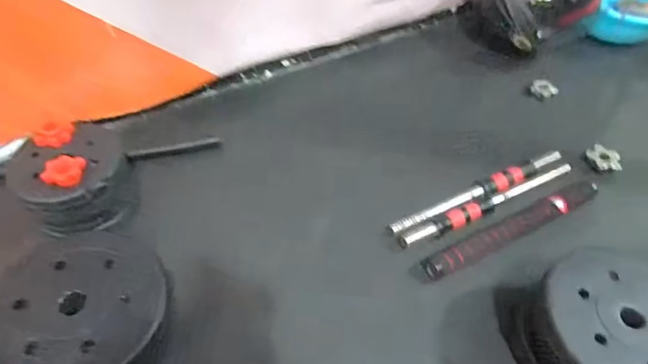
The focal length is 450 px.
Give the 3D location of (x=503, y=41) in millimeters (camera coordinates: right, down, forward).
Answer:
(447, -349, 1127)

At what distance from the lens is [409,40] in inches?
46.93

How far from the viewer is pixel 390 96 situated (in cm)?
103.3

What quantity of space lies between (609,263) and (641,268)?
1.50 inches

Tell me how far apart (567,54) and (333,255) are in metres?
0.895

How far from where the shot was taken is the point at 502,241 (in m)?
0.779

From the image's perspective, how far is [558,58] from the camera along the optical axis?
4.043ft

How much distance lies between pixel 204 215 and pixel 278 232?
0.451 ft

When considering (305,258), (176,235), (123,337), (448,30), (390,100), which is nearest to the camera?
(123,337)

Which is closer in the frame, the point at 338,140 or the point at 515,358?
the point at 515,358

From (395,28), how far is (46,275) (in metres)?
0.999

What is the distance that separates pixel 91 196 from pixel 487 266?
0.637 meters

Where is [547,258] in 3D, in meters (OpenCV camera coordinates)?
(0.350, 0.120, 0.709)

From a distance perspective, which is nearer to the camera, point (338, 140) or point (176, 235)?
point (176, 235)

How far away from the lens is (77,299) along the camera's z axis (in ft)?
1.828

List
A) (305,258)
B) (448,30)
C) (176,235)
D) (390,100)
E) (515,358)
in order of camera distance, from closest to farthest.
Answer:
(515,358) → (176,235) → (305,258) → (390,100) → (448,30)

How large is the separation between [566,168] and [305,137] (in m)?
0.521

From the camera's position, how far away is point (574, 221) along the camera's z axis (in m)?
0.814

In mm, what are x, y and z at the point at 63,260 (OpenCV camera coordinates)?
(-341, 103, 592)

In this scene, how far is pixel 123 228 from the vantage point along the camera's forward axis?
2.363 feet

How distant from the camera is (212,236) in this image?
0.797m

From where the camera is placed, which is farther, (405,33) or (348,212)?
(405,33)

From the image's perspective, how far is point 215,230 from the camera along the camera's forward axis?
0.802 m
